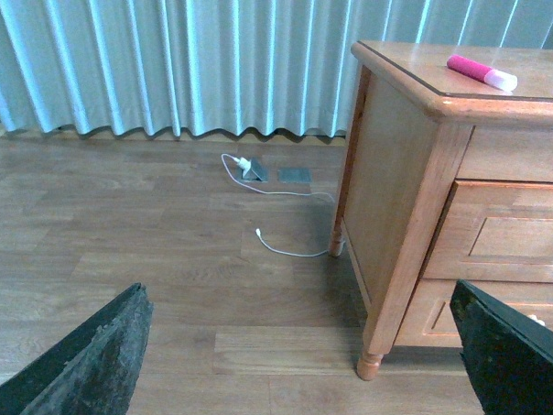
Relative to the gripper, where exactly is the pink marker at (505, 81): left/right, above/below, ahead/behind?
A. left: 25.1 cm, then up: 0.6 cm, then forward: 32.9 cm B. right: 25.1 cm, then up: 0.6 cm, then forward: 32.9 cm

B.

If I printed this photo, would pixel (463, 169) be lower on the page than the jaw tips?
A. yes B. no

B.

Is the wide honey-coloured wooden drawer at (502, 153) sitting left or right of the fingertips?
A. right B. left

A.

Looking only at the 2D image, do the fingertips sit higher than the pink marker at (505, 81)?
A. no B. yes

A.

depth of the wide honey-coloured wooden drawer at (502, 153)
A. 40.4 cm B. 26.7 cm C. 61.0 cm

A.

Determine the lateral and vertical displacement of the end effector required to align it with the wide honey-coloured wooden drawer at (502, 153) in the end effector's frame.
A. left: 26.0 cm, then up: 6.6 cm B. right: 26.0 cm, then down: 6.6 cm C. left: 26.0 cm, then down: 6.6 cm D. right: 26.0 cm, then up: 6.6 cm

B.

